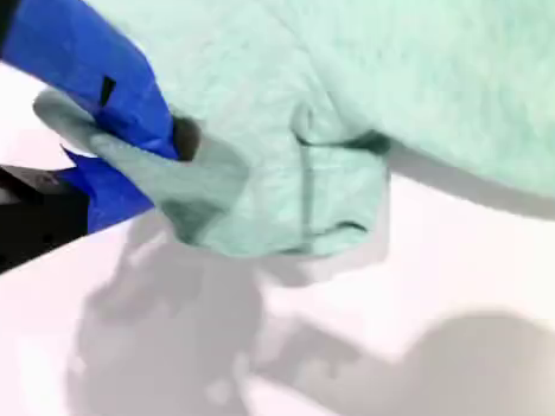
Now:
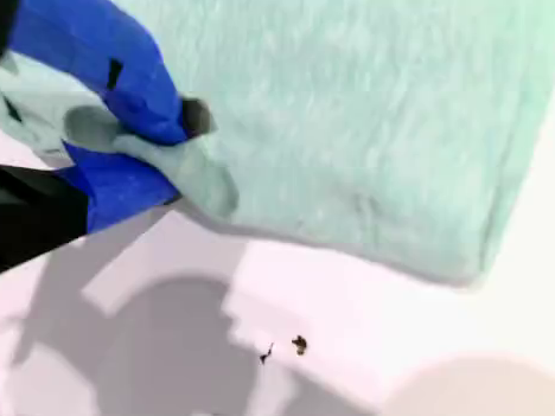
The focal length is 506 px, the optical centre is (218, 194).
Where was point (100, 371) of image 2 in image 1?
out of view
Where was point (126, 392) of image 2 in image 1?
out of view
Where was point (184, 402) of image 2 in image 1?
out of view
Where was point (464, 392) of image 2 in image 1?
out of view
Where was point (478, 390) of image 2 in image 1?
out of view
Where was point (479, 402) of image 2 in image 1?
out of view
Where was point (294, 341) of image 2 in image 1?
out of view
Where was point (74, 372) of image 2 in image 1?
out of view
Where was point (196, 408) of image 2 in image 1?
out of view
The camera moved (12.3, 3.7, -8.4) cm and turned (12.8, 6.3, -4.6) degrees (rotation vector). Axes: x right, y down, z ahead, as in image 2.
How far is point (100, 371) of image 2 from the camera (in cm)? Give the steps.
In image 1: out of view, so can't triangulate
Estimated depth ≈ 11.6 cm
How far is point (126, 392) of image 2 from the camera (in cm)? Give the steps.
In image 1: out of view, so can't triangulate
Estimated depth ≈ 11.1 cm
